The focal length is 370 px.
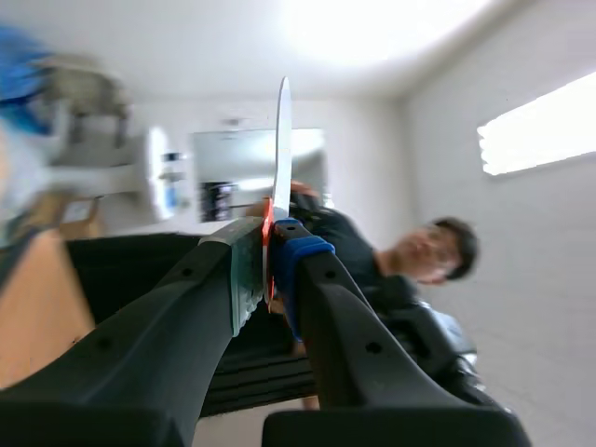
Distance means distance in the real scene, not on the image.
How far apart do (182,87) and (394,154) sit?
141.6 cm

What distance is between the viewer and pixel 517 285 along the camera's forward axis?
1843 mm

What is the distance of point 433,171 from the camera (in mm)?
2323

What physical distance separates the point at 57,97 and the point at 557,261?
2.501 meters

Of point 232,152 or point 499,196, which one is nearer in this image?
point 499,196

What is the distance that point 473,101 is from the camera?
6.217 feet

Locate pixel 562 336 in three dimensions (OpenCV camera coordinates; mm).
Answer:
(1187, 528, 1647)

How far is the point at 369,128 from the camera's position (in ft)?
8.036

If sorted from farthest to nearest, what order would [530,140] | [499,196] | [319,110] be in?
1. [319,110]
2. [499,196]
3. [530,140]

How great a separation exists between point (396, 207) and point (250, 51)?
4.517 feet

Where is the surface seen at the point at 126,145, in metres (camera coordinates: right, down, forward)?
(-1.072, -0.458, 2.182)

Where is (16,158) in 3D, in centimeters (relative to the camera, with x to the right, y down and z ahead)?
(-137.2, -30.0, 171.3)

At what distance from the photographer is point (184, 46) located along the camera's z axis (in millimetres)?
1688

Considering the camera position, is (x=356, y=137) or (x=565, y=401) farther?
(x=356, y=137)

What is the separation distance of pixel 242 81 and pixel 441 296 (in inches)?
73.39

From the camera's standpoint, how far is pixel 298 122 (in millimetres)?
2372

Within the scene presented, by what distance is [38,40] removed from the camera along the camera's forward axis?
1550 millimetres

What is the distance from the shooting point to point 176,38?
162.7cm

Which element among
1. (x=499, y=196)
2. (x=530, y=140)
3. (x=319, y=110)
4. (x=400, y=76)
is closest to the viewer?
(x=530, y=140)

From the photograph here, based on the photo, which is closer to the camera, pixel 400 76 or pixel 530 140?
pixel 530 140

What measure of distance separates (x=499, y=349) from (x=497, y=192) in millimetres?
890

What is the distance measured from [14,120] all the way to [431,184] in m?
2.310

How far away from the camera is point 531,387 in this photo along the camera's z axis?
73.16 inches
